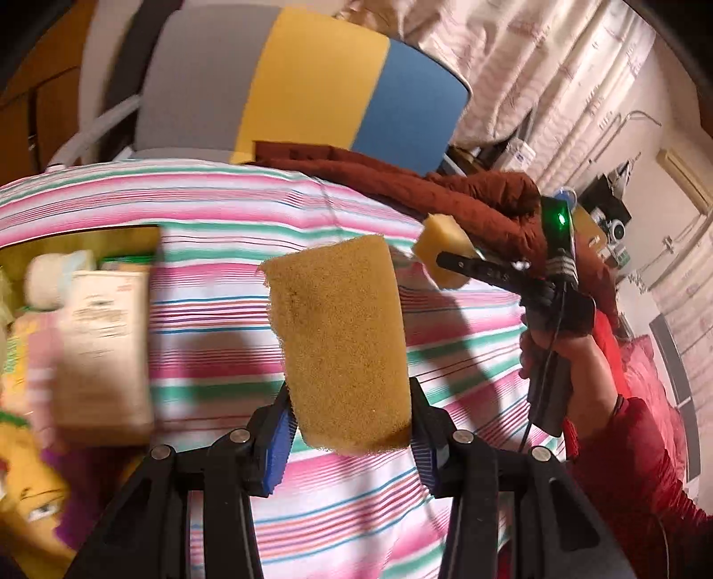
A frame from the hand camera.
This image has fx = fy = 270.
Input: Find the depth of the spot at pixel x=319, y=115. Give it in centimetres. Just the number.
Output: 71.1
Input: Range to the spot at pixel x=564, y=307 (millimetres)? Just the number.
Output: 174
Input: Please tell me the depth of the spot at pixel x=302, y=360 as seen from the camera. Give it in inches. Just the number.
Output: 3.9
